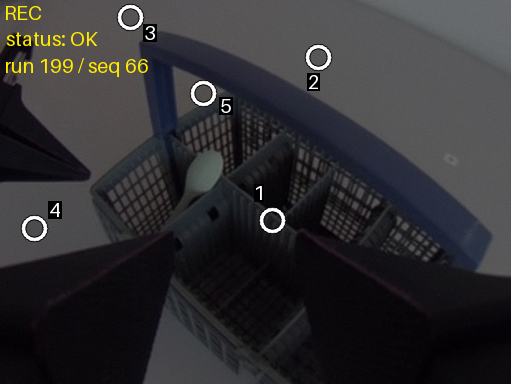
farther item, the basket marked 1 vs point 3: point 3
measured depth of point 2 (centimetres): 52.7
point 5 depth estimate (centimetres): 48.0
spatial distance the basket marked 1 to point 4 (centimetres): 27.5
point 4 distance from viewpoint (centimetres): 35.7
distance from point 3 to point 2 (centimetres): 35.4
